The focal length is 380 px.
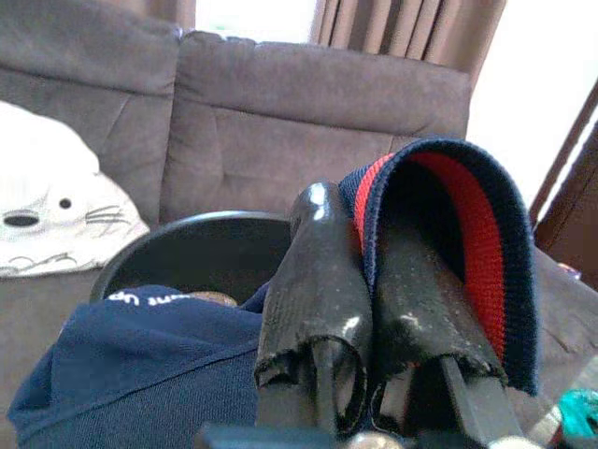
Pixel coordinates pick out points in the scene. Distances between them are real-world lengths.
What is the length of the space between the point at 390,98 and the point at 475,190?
3.578 ft

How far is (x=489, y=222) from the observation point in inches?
2.67

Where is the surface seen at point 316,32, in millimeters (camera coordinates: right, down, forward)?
(50, -623, 1261)

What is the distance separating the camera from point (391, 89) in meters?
1.079

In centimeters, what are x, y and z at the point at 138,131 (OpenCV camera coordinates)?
(-40.6, -22.0, 94.4)

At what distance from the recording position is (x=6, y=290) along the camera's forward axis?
0.627 m

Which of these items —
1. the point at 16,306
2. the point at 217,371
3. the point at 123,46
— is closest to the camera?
the point at 217,371

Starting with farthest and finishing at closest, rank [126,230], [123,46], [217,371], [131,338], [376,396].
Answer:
[123,46]
[126,230]
[131,338]
[217,371]
[376,396]

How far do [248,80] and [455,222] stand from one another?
101.0 cm

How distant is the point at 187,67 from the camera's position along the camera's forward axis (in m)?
0.982

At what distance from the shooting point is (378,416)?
63 mm

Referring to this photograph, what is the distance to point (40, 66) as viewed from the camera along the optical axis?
88.0cm

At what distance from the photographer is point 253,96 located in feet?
3.299

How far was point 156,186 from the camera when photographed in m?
0.968

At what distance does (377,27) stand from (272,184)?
0.690 metres

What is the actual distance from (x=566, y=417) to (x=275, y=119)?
1.019 metres

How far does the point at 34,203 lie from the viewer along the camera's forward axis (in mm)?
610

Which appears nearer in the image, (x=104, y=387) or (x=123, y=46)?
(x=104, y=387)

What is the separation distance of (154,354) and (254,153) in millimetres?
876

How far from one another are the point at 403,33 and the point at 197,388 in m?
1.399

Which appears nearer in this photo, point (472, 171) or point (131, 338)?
point (472, 171)

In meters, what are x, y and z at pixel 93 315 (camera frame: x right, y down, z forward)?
(-0.101, 0.047, 0.183)

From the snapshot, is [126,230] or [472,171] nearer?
[472,171]
